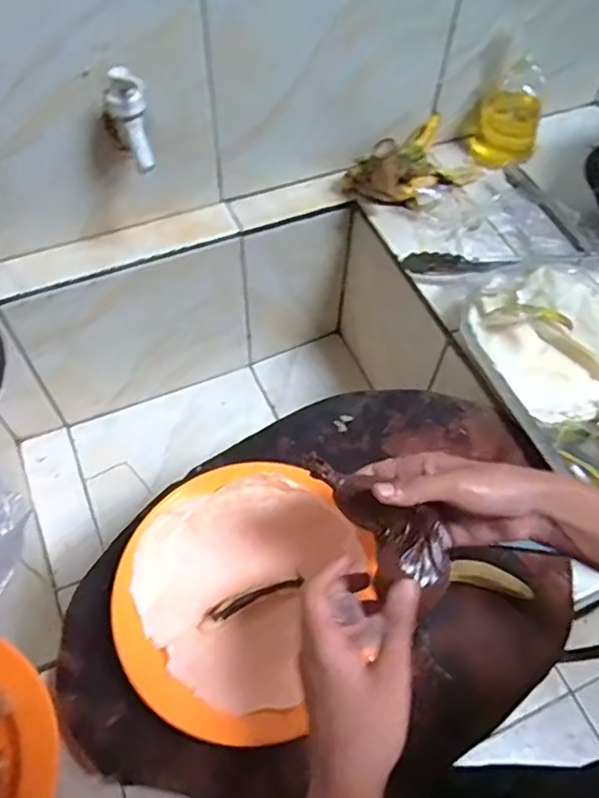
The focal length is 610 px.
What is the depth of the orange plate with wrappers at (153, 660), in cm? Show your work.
Endpoints: (231, 464), (231, 747)
True span: about 22.5 cm
Apparent span = 747 - 464 = 283 px
Depth = focal length * true span / apparent span = 610 * 22.5 / 283 = 48.5 cm
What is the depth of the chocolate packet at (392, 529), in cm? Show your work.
Endpoints: (324, 460), (420, 621)
True span: about 12.2 cm
Apparent span = sqrt((420 - 324)^2 + (621 - 460)^2) = 187 px
Depth = focal length * true span / apparent span = 610 * 12.2 / 187 = 39.8 cm
